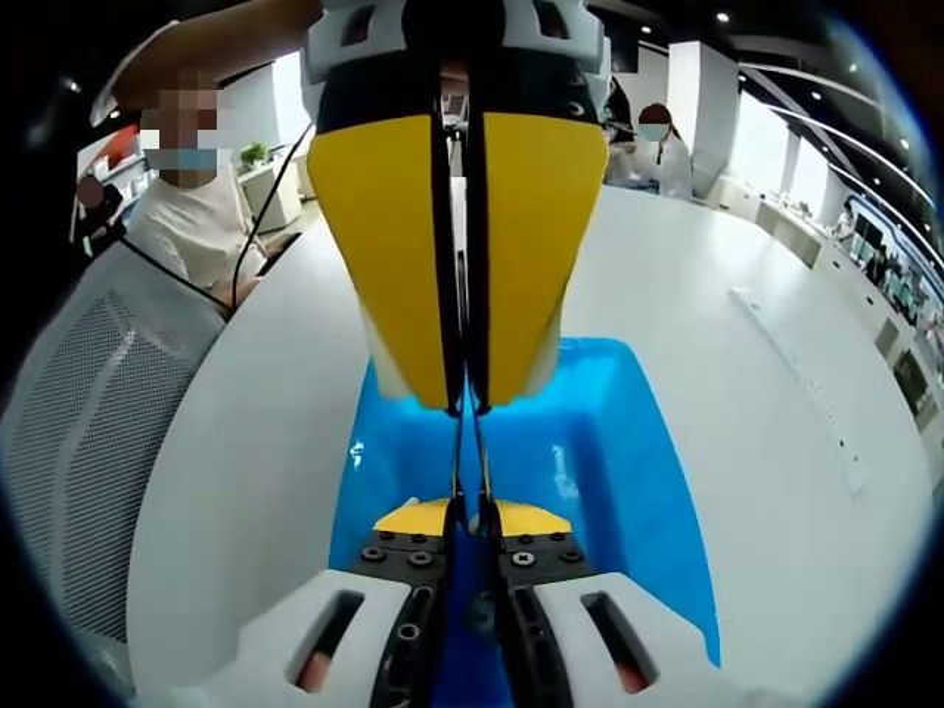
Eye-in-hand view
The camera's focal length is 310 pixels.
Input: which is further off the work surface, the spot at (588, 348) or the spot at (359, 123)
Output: the spot at (359, 123)
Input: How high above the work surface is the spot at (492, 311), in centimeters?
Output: approximately 11.9 cm
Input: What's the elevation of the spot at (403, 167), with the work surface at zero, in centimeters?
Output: approximately 13.8 cm
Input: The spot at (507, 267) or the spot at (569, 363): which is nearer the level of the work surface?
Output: the spot at (569, 363)
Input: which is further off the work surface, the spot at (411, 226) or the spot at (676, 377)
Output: the spot at (411, 226)
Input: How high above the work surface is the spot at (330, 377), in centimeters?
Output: approximately 0.0 cm
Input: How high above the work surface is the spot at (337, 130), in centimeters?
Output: approximately 14.6 cm
